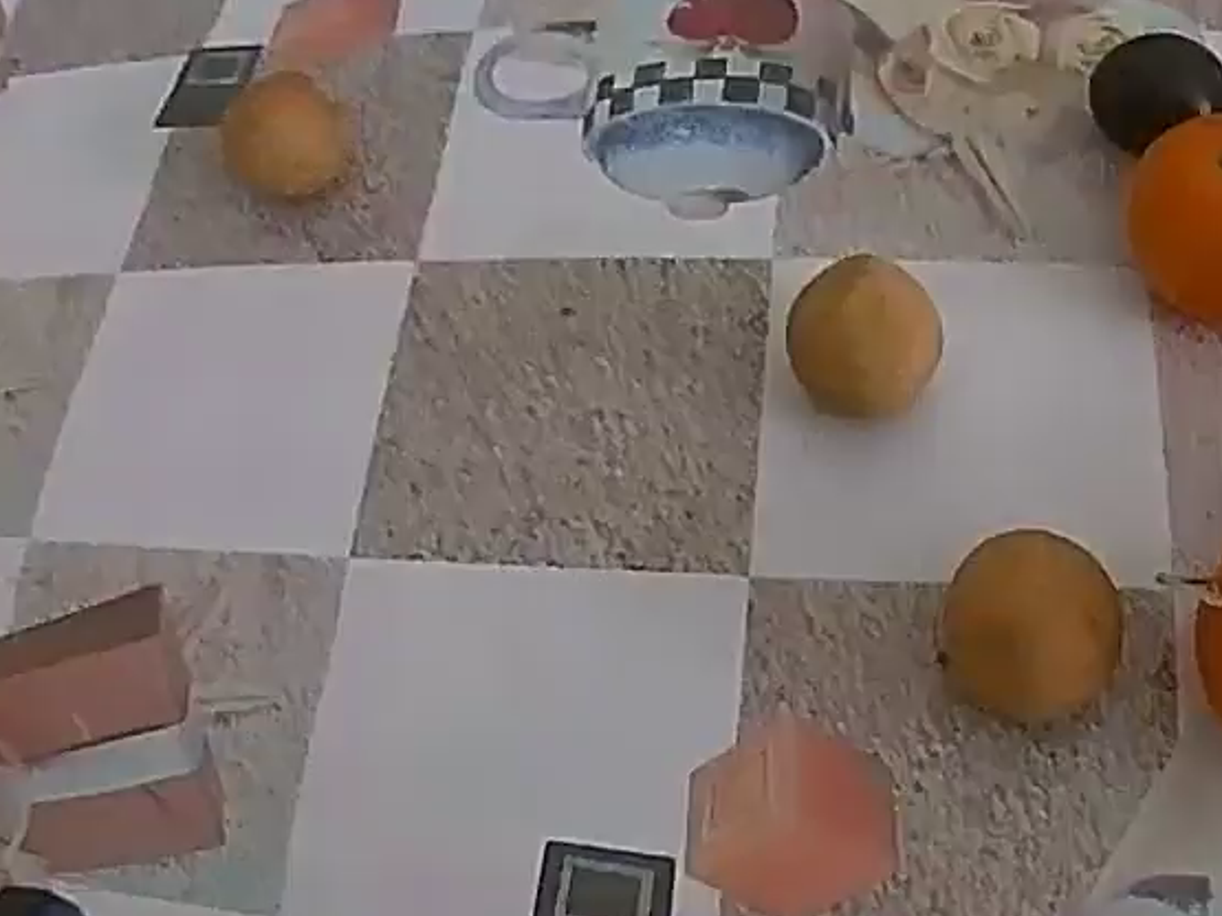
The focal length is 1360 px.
To slide the brown longan away from the centre of the photo, which side of it should you push on, left or right?
a) left b) right
=> a
Would the brown longan be on the left or right hand side of a person facing the camera head-on?
a) left b) right
=> a
